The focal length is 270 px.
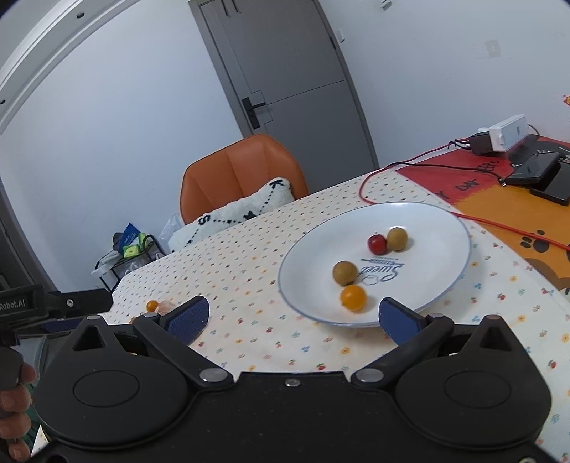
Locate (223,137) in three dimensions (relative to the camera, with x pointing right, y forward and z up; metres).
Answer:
(-0.499, 1.766, 0.695)

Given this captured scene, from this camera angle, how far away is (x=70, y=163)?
1619mm

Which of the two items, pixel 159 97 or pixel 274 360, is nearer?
pixel 274 360

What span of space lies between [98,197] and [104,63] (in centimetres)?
112.8

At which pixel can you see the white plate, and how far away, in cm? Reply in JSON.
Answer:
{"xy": [445, 228], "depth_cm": 25.8}

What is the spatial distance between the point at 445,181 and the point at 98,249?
8.496ft

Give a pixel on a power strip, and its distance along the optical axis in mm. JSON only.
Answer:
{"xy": [509, 132], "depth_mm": 380}

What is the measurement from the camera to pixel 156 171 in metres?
1.79

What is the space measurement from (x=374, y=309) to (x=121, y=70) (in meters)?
2.25

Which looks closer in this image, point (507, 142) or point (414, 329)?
point (414, 329)

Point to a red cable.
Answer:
(499, 224)

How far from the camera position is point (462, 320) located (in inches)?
7.35

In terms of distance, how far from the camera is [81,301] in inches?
5.89

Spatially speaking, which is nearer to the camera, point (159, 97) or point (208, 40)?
point (208, 40)

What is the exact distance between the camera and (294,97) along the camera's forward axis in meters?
1.69

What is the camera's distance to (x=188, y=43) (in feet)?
4.70

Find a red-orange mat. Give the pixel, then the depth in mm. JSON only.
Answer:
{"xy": [499, 199], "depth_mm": 307}

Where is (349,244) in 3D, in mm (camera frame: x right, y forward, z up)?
(72, 336, -13)

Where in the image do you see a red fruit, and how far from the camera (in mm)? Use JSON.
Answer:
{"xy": [377, 243], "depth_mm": 298}

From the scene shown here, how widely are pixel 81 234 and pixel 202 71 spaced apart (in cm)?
177.9

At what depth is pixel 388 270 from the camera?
0.28 metres

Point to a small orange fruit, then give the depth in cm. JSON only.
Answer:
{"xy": [353, 297], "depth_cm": 24.1}

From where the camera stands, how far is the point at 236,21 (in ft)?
4.58
